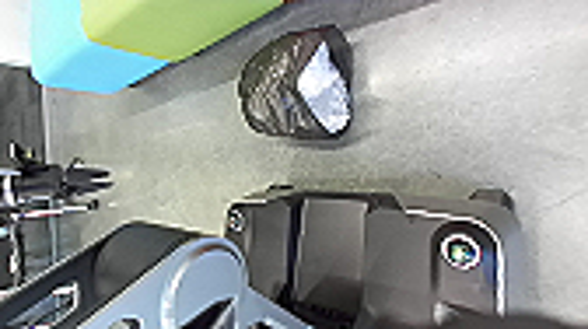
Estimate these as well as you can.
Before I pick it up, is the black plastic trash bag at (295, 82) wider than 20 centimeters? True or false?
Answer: true
